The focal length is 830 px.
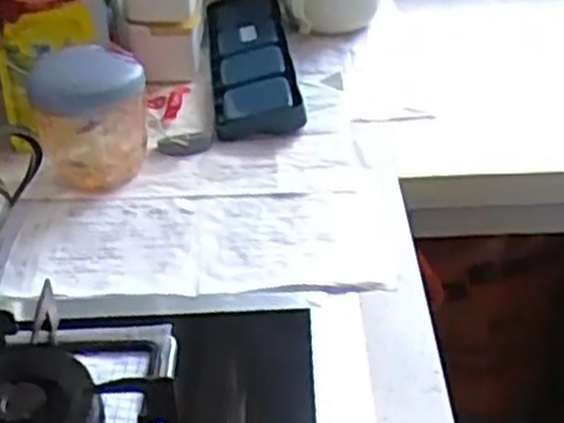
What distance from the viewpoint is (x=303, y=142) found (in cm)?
97.1

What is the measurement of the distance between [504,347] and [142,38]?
743mm

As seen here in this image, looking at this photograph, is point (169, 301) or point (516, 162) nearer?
point (169, 301)

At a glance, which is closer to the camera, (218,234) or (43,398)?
(43,398)

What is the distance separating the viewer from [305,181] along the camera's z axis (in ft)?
2.966

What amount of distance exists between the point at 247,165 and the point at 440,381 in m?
0.354

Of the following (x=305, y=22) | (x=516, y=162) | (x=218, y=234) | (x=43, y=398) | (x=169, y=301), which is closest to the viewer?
(x=43, y=398)

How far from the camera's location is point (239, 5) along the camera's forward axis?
1208mm

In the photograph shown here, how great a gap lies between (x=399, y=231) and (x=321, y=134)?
0.621ft

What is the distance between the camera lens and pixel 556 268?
125.1cm

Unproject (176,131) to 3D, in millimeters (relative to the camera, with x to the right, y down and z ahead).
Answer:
(-126, -95, 989)

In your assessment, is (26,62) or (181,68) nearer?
(26,62)

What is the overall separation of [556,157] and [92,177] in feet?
4.459

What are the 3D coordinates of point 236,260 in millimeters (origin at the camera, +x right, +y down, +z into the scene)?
(-45, 48, 812)

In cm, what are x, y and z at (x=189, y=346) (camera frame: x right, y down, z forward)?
(-8.0, 11.6, 72.1)

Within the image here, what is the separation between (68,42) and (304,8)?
35.4 centimetres

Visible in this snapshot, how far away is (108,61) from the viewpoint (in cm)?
85.9

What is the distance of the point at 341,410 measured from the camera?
68.3 centimetres

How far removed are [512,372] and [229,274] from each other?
0.739m

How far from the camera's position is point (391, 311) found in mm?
753

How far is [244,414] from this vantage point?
69.4cm

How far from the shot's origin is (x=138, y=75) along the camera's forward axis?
861mm

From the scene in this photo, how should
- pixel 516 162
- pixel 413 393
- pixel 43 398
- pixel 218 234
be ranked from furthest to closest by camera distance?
pixel 516 162
pixel 218 234
pixel 413 393
pixel 43 398
